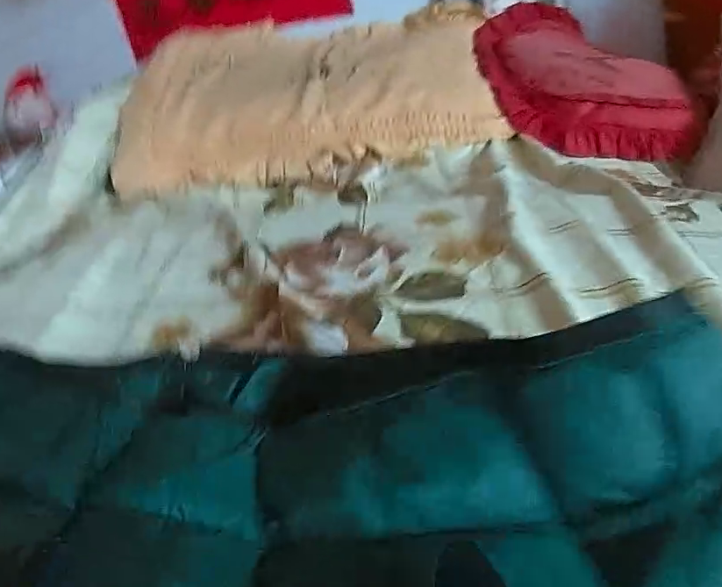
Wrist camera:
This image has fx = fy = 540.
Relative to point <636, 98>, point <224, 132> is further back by 146 mm.
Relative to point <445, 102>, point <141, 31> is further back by 251 mm.
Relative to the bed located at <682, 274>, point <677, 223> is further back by 72 mm.
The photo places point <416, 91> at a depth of 796 mm.
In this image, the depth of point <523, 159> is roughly 703 mm.
